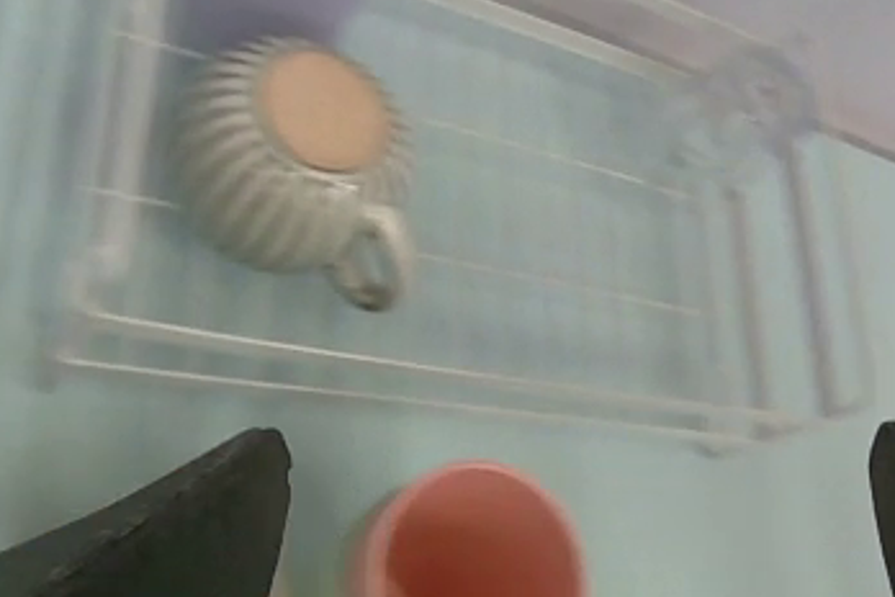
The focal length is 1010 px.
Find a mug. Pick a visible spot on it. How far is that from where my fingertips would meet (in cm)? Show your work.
Where the fingertips would meet: at (577, 452), depth ≈ 14.9 cm
Mug: at (291, 142), depth ≈ 41.2 cm
Ahead = object depth - fingertip depth = 41.2 - 14.9 = 26.3 cm
Right of the fingertips ≈ -12.1 cm
Down from the fingertips ≈ -9.6 cm
Total distance = sqrt(ahead^2 + right^2 + down^2) = sqrt(26.3^2 + (-12.1)^2 + (-9.6)^2) = 30.5 cm
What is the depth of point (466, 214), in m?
0.606
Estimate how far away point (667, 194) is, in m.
0.714
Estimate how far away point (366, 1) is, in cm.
61.2
